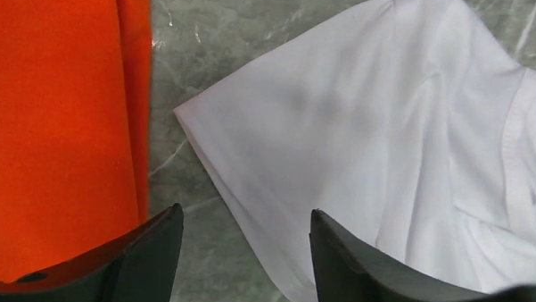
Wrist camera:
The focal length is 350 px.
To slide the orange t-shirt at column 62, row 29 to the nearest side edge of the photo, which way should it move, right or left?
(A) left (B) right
A
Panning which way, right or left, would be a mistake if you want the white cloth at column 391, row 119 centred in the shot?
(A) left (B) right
A
